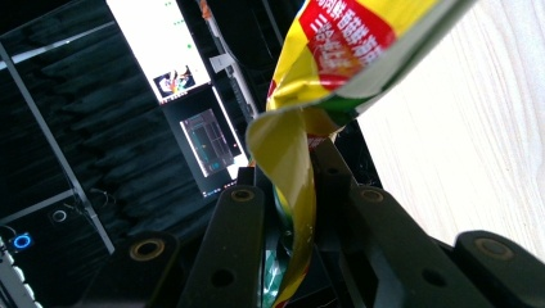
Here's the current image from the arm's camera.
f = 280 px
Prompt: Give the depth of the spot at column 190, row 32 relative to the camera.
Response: Around 1.61 meters.

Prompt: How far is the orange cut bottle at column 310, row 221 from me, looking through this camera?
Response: I'd need a view that shows the orange cut bottle, and this one doesn't.

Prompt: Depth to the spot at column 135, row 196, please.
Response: 2.12 meters from the camera.

